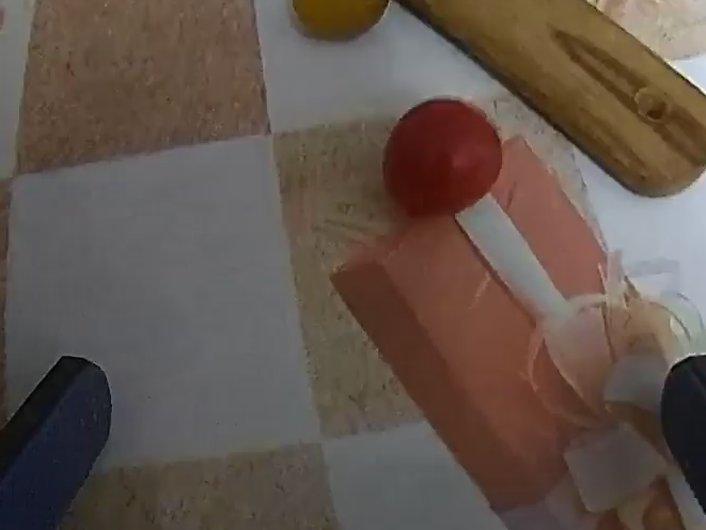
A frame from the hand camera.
Q1. Quick check: width of the red tomato @ (443, 147)? (Unit: cm) Tell me briefly.
A1. I'd put it at 2.3 cm.

Q2. Any idea how far the red tomato @ (443, 147) is from the long wooden stick @ (645, 124)? (Unit: cm) Tell me briefly.
A2. Estimated: 4.6 cm.

